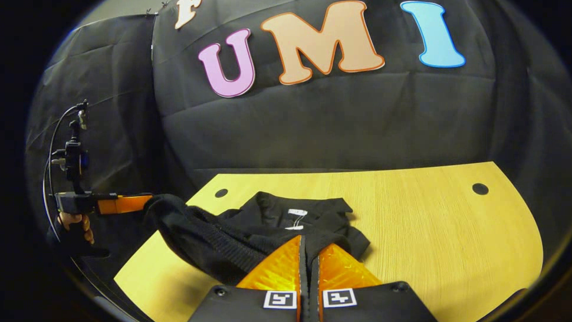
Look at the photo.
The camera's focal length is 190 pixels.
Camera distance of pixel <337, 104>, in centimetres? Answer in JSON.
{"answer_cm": 59.3}
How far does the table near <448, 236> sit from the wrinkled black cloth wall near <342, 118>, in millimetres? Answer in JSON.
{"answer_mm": 501}
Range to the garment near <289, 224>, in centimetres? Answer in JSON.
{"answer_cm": 44.8}
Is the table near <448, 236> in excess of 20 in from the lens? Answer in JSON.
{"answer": false}
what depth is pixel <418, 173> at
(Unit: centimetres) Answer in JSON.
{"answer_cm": 48.3}
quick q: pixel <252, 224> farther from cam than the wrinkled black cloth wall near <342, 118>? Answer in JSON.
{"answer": false}
